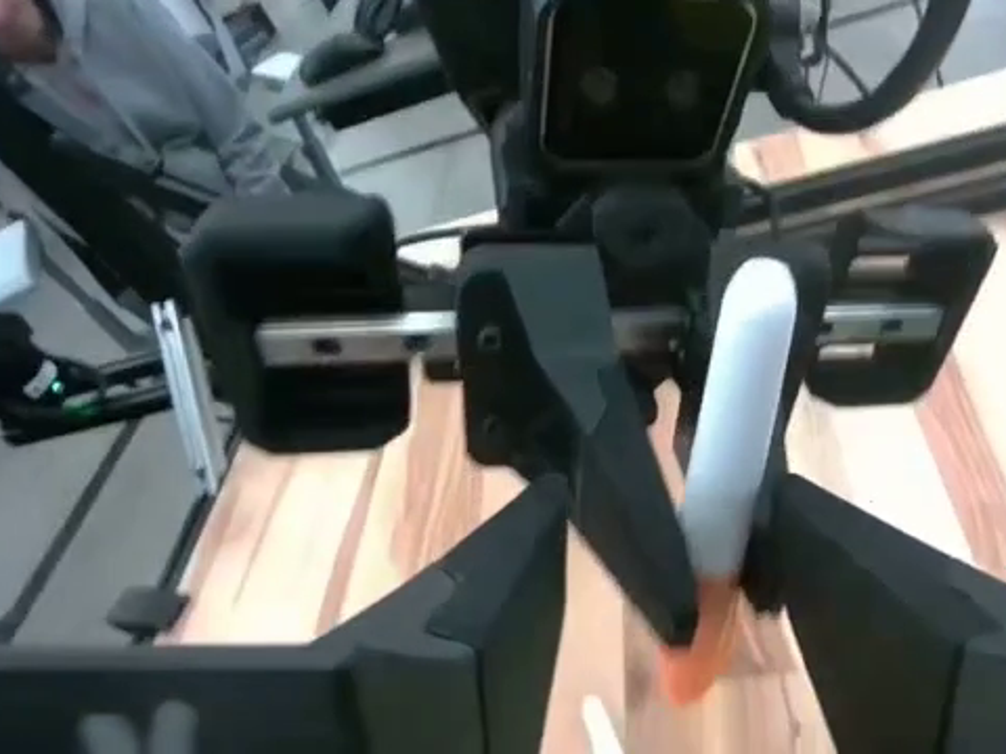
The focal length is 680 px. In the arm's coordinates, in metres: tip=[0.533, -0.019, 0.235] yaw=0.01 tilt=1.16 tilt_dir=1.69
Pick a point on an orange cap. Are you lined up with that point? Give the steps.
Orange cap: at (692, 667)
Spot straight below the gripper: (671, 503)
Offset right in the picture ≈ -0.002 m
Offset up in the picture ≈ -0.018 m
Picture right, in the arm's axes = (cos(yaw), sin(yaw)) = (cos(0.01), sin(0.01)) = (1.000, 0.010)
Picture up, in the arm's axes = (-sin(yaw), cos(yaw)) = (-0.010, 1.000)
Move = offset right × picture right + offset up × picture up = -0.002 × (1.000, 0.010) + (-0.018) × (-0.010, 1.000) = (-0.002, -0.018) m
New position = tip + move = (0.533, -0.019) + (-0.002, -0.018) = (0.531, -0.037) m
Distance to move = √((-0.002)² + (-0.018)²) = 0.018 m
Lined up (within 0.02 m)? 0.018 < 0.02, so yes
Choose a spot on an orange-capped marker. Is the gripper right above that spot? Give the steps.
Orange-capped marker: at (757, 315)
Spot straight below the gripper: (671, 503)
Offset right in the picture ≈ 0.018 m
Offset up in the picture ≈ 0.006 m
Picture right, in the arm's axes = (cos(yaw), sin(yaw)) = (cos(0.01), sin(0.01)) = (1.000, 0.010)
Picture up, in the arm's axes = (-sin(yaw), cos(yaw)) = (-0.010, 1.000)
Move = offset right × picture right + offset up × picture up = 0.018 × (1.000, 0.010) + 0.006 × (-0.010, 1.000) = (0.018, 0.006) m
New position = tip + move = (0.533, -0.019) + (0.018, 0.006) = (0.551, -0.013) m
Distance to move = √(0.018² + 0.006²) = 0.019 m
Lined up (within 0.02 m)? 0.019 < 0.02, so yes
